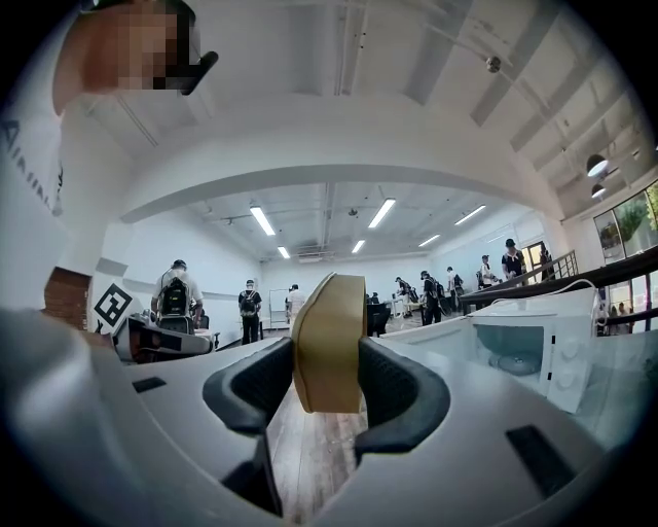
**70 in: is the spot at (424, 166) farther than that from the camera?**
no

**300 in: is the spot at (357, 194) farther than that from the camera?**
no

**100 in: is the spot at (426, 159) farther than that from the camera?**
no

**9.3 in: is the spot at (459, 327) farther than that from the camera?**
yes

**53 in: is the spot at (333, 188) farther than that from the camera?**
yes

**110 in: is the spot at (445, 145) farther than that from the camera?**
no

